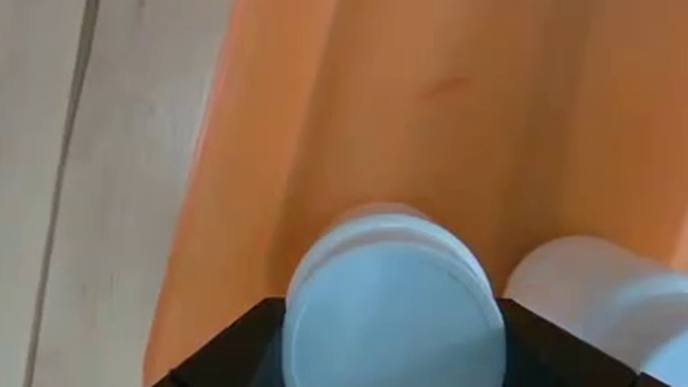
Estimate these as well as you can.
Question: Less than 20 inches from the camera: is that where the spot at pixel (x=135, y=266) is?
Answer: yes

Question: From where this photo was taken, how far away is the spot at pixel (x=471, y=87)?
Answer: 6.5 inches

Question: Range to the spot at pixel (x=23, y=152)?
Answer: 6.7 inches

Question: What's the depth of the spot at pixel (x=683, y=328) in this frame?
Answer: 3.8 inches

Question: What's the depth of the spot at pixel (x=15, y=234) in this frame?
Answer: 6.7 inches

